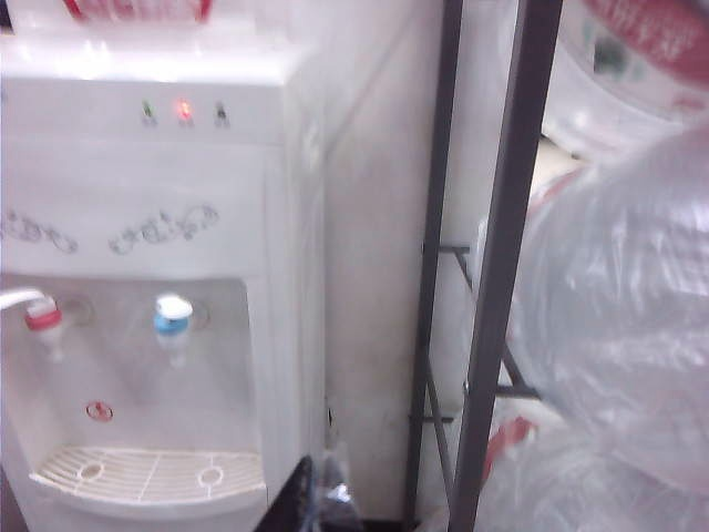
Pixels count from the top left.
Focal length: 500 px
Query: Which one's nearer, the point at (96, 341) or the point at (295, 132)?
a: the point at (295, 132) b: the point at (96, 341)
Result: a: the point at (295, 132)
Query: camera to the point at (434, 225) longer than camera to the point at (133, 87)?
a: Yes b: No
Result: a: Yes
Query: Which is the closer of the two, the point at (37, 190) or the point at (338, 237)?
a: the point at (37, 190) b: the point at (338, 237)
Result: a: the point at (37, 190)
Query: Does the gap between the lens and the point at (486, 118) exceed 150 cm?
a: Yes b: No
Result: b: No
